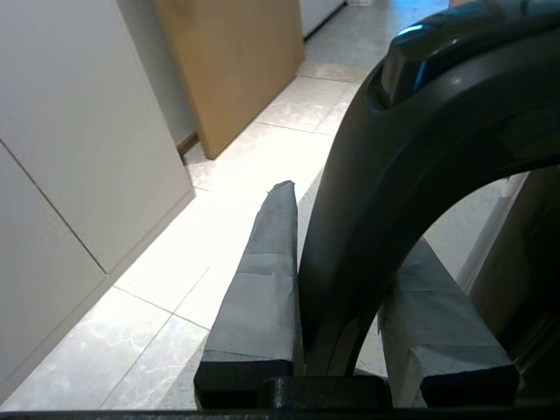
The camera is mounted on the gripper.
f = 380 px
Compute the depth of pixel <115, 182> in camera coordinates.
1.41 meters.
Guess how far pixel <347, 24> is from the lens.
3.11 meters.
In this picture, how far from the camera is pixel <298, 111>?
2.25 meters.
For this image, determine the depth of pixel <386, 25>.
2.96 meters.
Pixel <194, 39> is how far from the camera?
1.70 meters.
